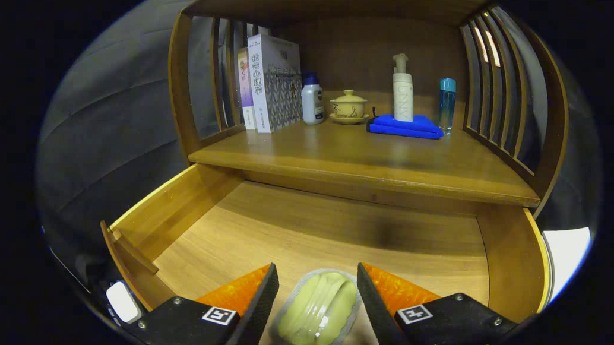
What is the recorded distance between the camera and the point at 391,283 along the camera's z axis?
3.71 inches

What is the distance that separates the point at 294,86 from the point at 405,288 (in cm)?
46.4

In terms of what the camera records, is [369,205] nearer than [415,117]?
Yes

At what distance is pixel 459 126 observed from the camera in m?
0.369

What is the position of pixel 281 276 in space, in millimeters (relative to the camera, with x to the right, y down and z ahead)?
(-32, 140, 198)

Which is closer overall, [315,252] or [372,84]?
[315,252]

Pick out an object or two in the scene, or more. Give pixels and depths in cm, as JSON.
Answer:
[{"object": "slim blue bottle", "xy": [446, 103], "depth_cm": 29.6}, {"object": "lidded tea bowl", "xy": [348, 107], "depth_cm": 36.6}, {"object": "blue cap", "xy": [312, 79], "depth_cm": 36.5}, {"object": "blue folded cloth", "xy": [405, 126], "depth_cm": 30.7}, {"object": "countertop", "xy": [358, 162], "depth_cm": 21.6}, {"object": "wooden drawer", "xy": [186, 201], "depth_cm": 29.2}]

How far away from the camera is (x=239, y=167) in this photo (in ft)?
0.840

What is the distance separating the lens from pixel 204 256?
0.749 feet

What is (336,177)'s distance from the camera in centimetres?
19.9

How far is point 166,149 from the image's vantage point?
70.4 cm

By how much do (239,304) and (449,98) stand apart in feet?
1.526

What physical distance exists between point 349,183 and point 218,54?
40.0cm

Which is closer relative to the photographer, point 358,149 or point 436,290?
point 436,290

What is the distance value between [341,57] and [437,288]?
1.857ft

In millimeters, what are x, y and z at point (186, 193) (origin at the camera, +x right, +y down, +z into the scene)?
(-213, 38, 293)

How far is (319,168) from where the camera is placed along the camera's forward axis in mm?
209

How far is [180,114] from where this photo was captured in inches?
10.65
